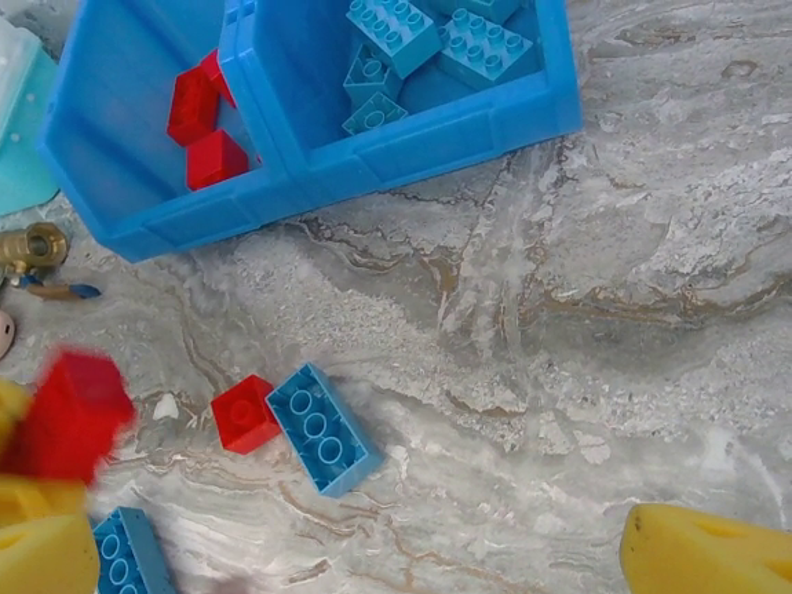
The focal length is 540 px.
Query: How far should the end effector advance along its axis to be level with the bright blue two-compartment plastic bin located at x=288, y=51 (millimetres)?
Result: 269 mm
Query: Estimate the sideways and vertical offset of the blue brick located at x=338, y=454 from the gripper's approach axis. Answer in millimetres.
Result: left: 8 mm / down: 101 mm
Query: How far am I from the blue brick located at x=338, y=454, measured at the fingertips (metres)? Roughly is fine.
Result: 0.18 m
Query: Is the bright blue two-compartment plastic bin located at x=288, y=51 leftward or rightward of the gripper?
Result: left
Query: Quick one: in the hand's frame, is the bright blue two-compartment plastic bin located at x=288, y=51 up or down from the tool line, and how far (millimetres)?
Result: up: 86 mm
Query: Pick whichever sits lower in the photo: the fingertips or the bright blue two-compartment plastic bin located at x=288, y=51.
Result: the fingertips
